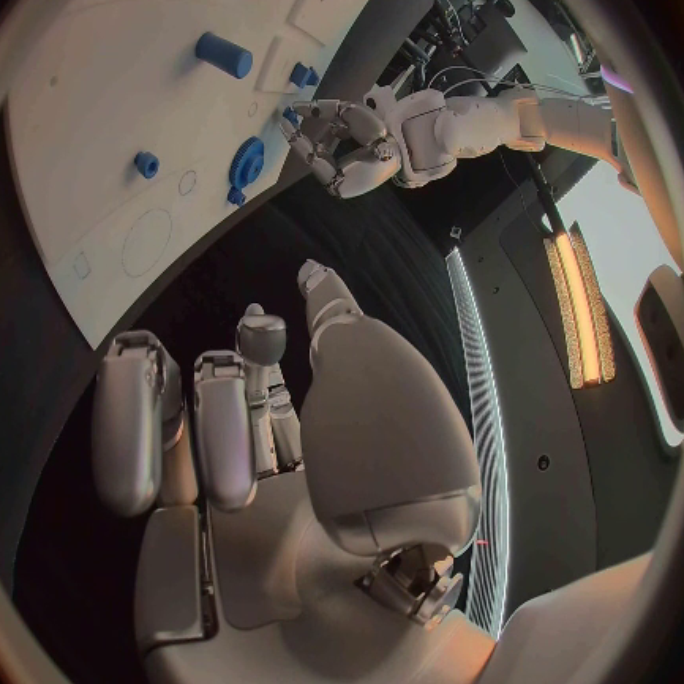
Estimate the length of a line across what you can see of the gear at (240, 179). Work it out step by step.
Real size ≈ 7.7 cm
Opposite edges: (231, 202), (258, 139)
Size in the image = √((258 - 231)² + (202 - 139)²) = 69 px
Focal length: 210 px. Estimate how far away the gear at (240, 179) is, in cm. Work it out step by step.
Distance from the camera = focal length × real size / size in the image = 210 × 7.7 / 69 = 23.4 cm
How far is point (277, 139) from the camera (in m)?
0.262
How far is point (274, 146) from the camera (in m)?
0.268
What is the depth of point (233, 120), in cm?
16.1
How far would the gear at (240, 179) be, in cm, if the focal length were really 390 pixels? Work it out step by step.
Distance from the camera = focal length × real size / size in the image = 390 × 7.7 / 69 = 43.5 cm
